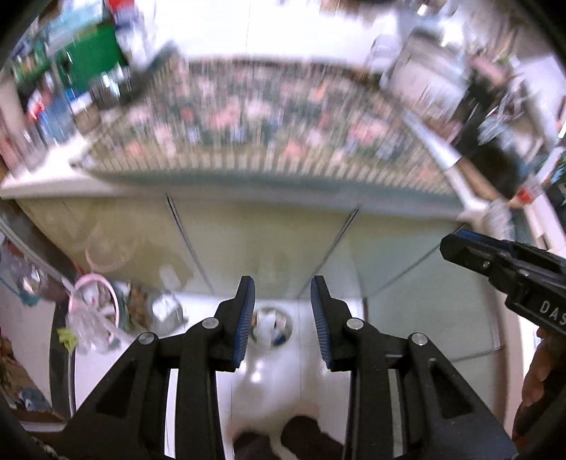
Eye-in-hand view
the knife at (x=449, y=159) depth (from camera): 15 in.
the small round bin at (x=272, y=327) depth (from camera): 32 in.
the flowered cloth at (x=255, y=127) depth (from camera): 13 in.
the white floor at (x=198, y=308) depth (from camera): 34 in.
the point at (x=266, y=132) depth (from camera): 13 in.
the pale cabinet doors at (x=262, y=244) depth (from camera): 19 in.
